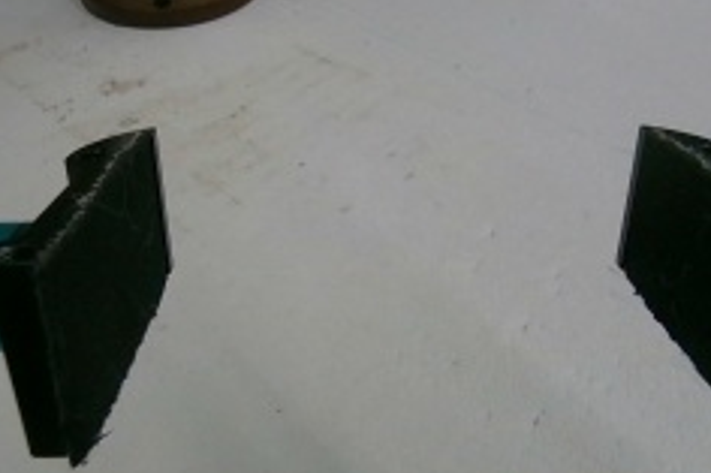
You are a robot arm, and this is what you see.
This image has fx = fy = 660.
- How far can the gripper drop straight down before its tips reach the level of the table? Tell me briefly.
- The drop is 93 mm.
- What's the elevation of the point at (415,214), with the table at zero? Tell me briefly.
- Its height is 0 mm.
